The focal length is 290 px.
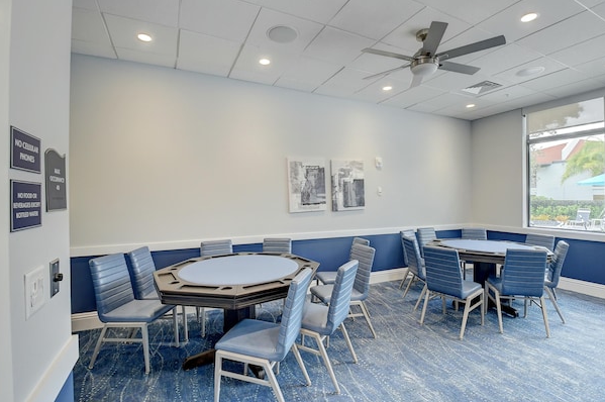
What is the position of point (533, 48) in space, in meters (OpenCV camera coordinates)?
(2.58, -1.69, 3.16)

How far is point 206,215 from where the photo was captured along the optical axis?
393cm

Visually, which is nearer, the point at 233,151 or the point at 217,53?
the point at 217,53

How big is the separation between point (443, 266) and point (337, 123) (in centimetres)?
280

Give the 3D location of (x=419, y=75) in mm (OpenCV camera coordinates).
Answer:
(1224, -1307, 2990)

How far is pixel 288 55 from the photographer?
11.1 feet

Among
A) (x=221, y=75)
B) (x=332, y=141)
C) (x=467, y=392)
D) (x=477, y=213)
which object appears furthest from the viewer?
(x=477, y=213)

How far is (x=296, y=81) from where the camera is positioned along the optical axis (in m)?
4.13

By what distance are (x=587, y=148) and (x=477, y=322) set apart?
3579 millimetres

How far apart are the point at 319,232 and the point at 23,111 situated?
13.1ft

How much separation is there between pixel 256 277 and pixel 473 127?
5875 mm

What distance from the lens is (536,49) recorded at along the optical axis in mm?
3182

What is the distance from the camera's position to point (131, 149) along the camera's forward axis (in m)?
3.58

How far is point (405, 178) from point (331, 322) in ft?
12.7

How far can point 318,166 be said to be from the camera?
15.1ft

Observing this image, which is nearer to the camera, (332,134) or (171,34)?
(171,34)

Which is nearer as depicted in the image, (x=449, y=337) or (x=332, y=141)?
(x=449, y=337)

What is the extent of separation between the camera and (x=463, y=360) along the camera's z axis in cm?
262

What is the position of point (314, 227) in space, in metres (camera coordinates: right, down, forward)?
(0.20, 0.43, 4.59)

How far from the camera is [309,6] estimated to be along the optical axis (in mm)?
2521

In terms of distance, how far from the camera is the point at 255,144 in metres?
4.22

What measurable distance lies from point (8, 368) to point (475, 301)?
182 inches

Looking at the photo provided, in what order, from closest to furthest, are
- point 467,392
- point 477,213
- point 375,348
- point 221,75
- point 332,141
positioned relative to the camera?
point 467,392
point 375,348
point 221,75
point 332,141
point 477,213
